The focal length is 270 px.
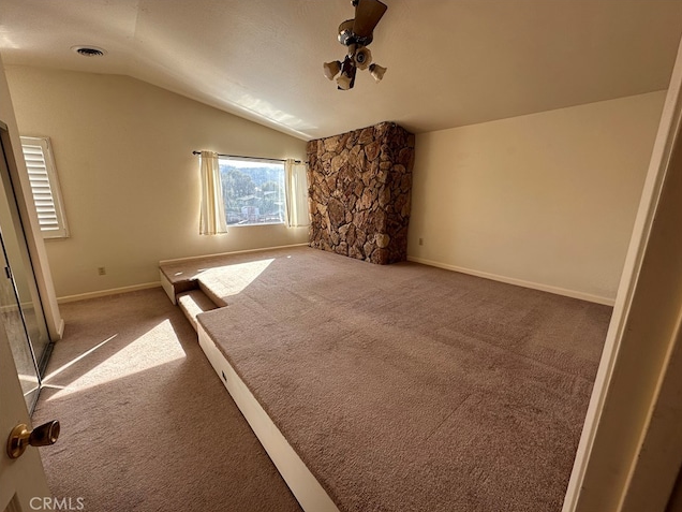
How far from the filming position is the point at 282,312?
2480mm

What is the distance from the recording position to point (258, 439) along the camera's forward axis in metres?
1.52

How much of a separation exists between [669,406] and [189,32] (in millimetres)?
3458

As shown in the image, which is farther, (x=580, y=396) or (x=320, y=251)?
(x=320, y=251)

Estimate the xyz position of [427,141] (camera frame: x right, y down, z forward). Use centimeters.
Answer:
(130, -173, 407)

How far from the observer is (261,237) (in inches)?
195

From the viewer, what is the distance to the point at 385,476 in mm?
1092

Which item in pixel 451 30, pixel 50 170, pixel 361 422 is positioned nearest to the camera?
pixel 361 422

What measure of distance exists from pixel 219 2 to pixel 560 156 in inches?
138

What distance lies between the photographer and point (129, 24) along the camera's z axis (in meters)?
2.33

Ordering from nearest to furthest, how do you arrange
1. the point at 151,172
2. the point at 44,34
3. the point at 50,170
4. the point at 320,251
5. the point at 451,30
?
the point at 451,30 → the point at 44,34 → the point at 50,170 → the point at 151,172 → the point at 320,251

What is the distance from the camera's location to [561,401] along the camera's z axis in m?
1.48

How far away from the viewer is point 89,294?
3431mm

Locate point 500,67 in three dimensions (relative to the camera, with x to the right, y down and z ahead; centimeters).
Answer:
(138, -163, 234)

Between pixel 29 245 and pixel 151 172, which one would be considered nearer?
pixel 29 245

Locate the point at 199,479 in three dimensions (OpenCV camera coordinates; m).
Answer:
(-0.68, 1.08, 1.31)

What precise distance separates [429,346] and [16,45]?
450 cm

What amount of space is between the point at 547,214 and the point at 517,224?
0.32 m

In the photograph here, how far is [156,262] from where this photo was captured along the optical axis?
390 centimetres

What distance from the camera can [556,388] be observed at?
1.58 metres

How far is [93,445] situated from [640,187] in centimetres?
460

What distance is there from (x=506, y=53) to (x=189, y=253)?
14.8 ft

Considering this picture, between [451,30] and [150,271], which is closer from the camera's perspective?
[451,30]
